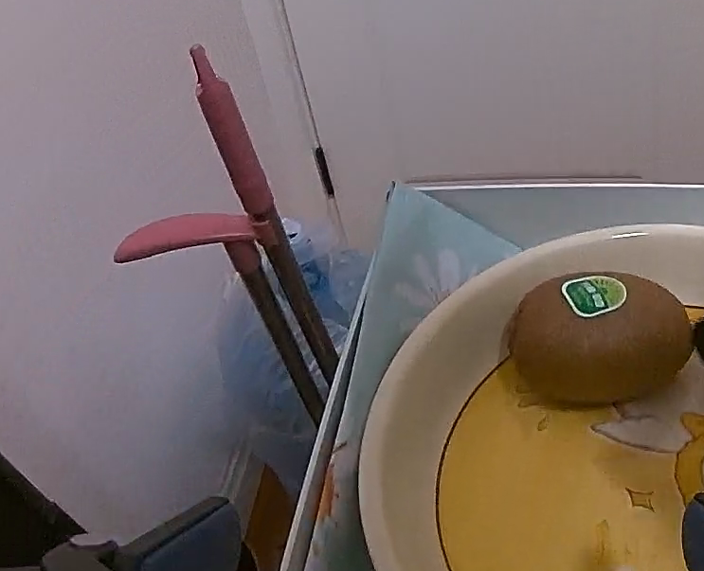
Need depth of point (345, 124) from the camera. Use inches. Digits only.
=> 51.1
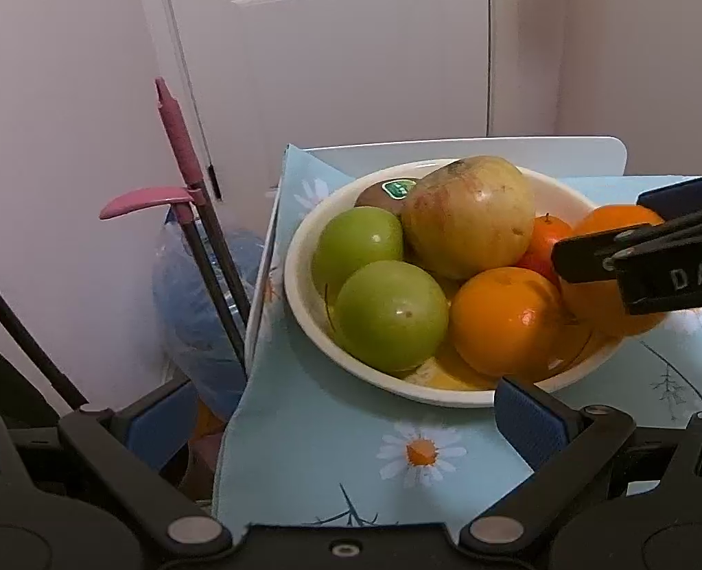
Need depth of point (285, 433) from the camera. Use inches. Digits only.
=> 9.4
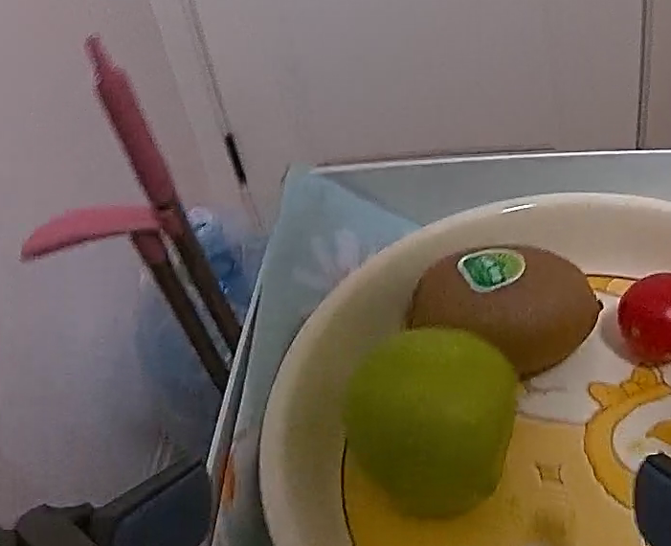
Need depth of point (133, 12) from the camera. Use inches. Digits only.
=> 43.0
